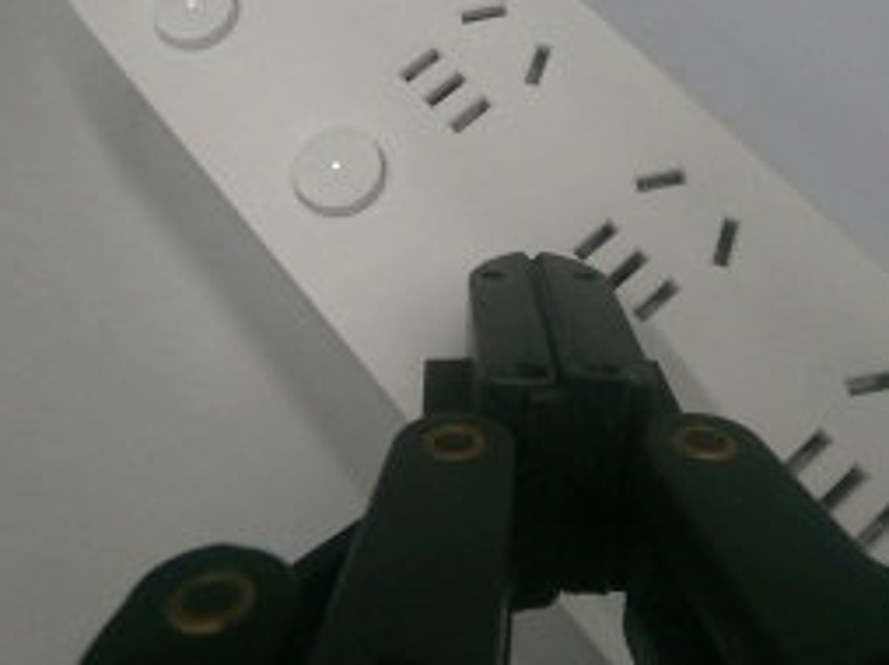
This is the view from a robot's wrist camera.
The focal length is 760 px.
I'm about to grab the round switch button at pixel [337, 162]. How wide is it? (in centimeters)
1.4cm

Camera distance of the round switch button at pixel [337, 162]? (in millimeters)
122mm

